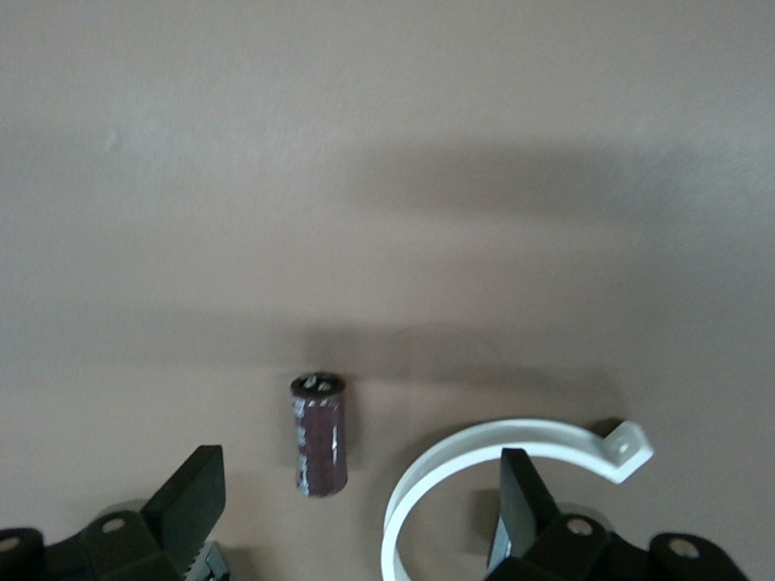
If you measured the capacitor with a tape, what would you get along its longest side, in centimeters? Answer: About 6.7 centimetres.
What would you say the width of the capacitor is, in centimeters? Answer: About 2.6 centimetres.
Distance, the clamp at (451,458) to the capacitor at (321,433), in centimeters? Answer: About 7.1 centimetres.
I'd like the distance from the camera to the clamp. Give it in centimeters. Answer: About 25.2 centimetres.
